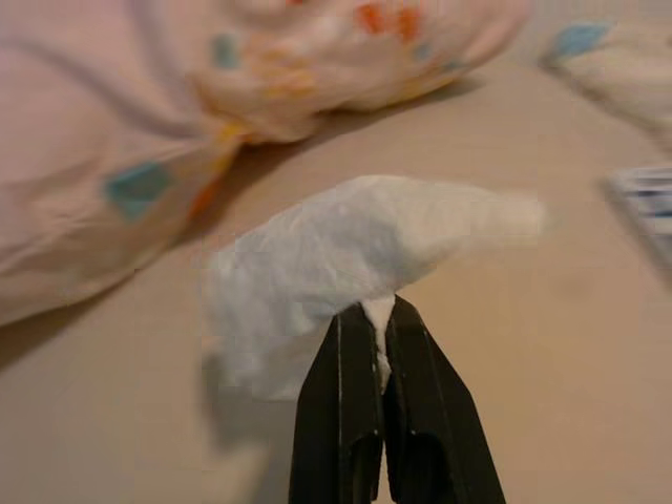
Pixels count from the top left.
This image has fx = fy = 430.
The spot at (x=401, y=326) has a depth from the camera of 8.9 cm.
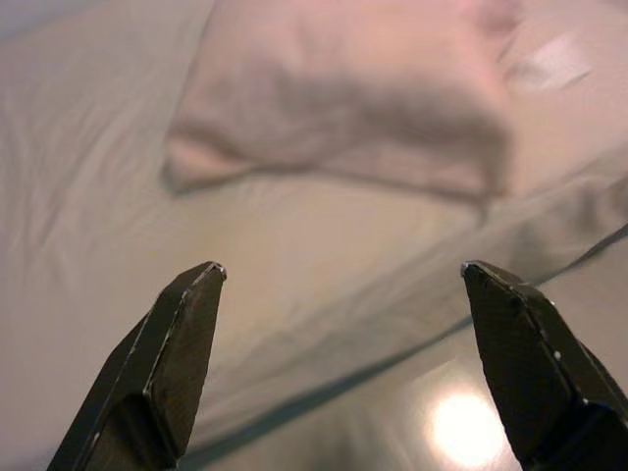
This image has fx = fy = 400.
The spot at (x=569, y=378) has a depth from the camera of 6.7 cm.
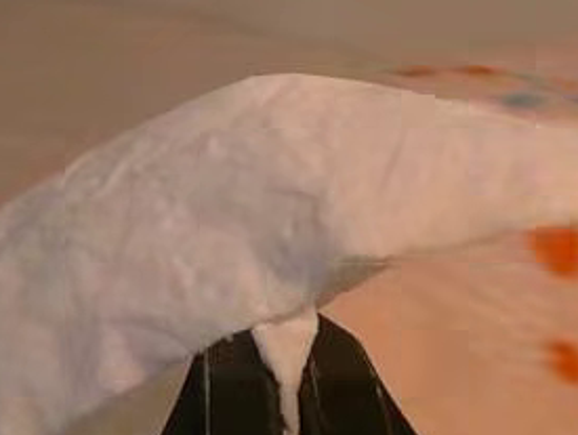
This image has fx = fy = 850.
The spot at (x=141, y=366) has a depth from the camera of 10.2 cm.
